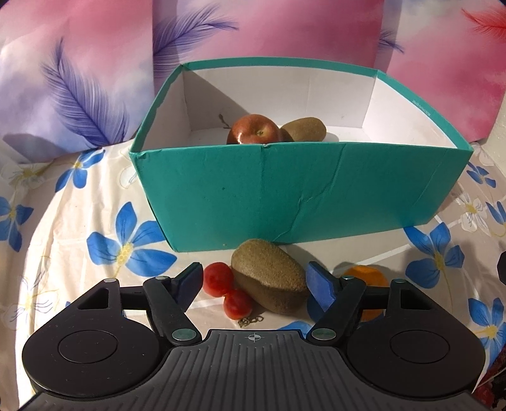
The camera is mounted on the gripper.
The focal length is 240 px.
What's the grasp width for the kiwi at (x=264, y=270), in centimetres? My estimate is 4.0 centimetres.
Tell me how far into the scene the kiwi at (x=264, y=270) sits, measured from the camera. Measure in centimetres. The camera is 15.6 centimetres from the kiwi at (x=264, y=270).
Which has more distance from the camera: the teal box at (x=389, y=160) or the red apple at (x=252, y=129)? It would be the red apple.
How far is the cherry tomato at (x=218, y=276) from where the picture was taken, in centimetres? Looks like 16.7 centimetres.
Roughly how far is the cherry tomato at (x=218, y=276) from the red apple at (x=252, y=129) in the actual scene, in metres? They're about 0.153 metres apart.
